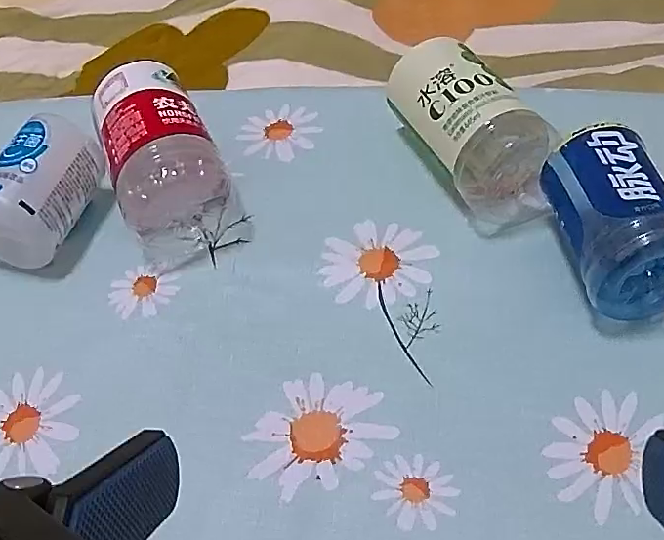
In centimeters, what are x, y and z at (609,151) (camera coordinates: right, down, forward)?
(13.6, -5.9, 33.8)

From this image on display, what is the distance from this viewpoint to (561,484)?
29.5 centimetres

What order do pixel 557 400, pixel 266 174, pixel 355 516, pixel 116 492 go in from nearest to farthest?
pixel 116 492
pixel 355 516
pixel 557 400
pixel 266 174

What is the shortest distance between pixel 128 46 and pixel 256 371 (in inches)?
26.20

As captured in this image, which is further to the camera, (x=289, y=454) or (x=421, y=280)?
(x=421, y=280)

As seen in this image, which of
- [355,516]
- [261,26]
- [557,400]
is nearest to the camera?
[355,516]

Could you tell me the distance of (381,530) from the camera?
0.955ft

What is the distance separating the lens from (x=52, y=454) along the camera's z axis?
327mm

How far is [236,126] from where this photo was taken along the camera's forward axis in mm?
464

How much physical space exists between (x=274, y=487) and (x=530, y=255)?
0.589ft

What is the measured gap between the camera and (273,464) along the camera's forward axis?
0.316 m

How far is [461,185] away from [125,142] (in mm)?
182

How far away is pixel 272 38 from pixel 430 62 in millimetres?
423

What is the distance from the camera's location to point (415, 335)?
35.3cm

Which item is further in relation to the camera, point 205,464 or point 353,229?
point 353,229

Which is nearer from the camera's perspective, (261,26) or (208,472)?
(208,472)

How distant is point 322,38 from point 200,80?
0.141m

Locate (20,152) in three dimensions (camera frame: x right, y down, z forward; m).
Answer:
(-0.176, -0.065, 0.380)

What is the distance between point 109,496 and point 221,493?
21.0 cm

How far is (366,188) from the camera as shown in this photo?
1.373 feet

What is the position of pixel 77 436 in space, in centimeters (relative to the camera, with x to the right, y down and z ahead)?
(-12.4, 8.0, 33.2)

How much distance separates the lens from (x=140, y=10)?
934 millimetres

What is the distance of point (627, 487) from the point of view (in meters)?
0.290
